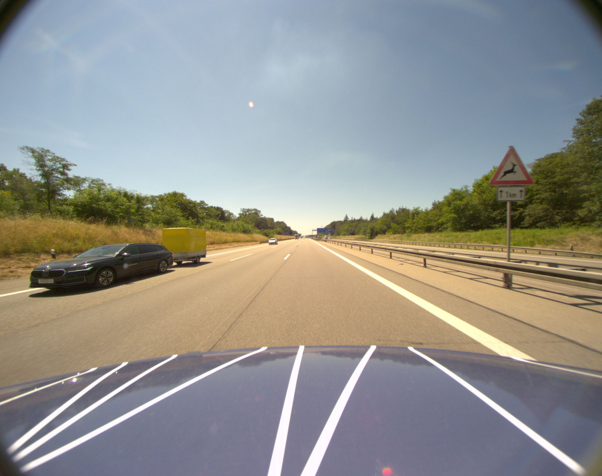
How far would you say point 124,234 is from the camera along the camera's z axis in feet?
61.6

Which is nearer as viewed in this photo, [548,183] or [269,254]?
[269,254]

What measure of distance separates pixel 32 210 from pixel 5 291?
30343 mm

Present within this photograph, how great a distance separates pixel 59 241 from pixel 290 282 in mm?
15727

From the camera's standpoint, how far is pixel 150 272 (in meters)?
9.07

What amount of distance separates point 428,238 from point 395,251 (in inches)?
1615

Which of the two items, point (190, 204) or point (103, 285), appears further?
point (190, 204)

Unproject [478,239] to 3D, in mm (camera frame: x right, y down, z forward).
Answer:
(27470, -220, 32966)

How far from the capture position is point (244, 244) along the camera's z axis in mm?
44816

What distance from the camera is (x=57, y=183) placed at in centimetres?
2260

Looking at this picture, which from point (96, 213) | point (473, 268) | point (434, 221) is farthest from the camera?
point (434, 221)

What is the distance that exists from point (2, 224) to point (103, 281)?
1147 cm

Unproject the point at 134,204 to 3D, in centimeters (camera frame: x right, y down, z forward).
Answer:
(-1827, -384, 2297)

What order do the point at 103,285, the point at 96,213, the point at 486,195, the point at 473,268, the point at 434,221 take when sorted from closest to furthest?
1. the point at 473,268
2. the point at 103,285
3. the point at 96,213
4. the point at 486,195
5. the point at 434,221

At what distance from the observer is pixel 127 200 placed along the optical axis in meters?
22.9

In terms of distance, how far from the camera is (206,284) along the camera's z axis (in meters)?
7.75

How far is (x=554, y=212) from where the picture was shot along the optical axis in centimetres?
3407

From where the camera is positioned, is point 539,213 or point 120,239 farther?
point 539,213

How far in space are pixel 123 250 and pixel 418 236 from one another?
5687 centimetres

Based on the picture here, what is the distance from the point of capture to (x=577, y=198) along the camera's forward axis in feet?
108

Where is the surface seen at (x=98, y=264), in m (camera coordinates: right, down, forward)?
(-6.87, 0.82, 7.14)

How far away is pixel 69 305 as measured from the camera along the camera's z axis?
5.68m

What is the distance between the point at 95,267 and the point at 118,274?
2.75 ft
